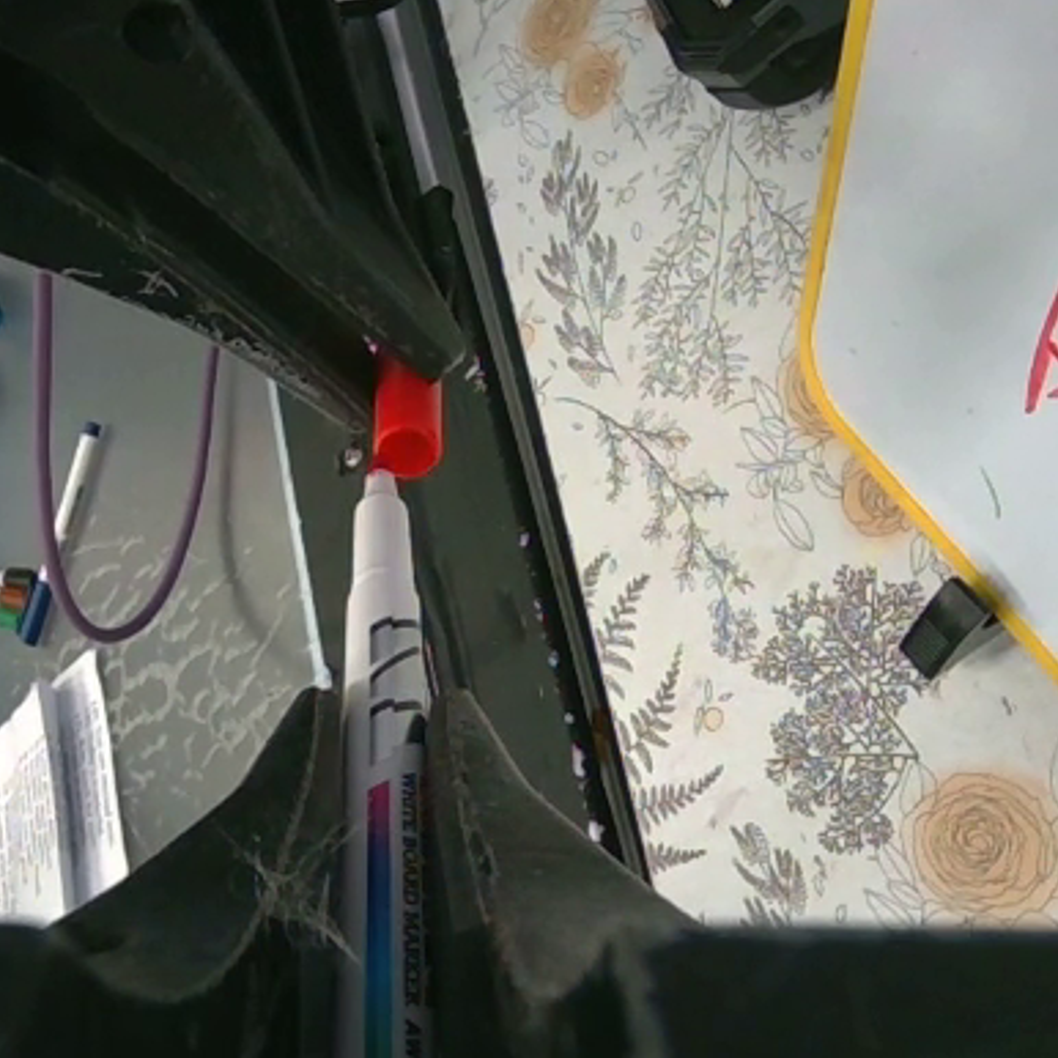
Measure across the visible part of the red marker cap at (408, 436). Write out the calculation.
Actual span ~ 1.8 cm
Edge pixels: (408, 371), (408, 478)
Span in pixels = 478 - 371 = 107 px
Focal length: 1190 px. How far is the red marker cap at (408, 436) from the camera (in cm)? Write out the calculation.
Depth = focal length * actual span / span in pixels = 1190 * 1.8 / 107 = 20.0 cm
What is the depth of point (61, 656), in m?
0.701
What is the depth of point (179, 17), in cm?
14.4
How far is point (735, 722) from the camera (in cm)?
38.4
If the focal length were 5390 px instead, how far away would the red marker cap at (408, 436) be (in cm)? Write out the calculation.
Depth = focal length * actual span / span in pixels = 5390 * 1.8 / 107 = 90.7 cm
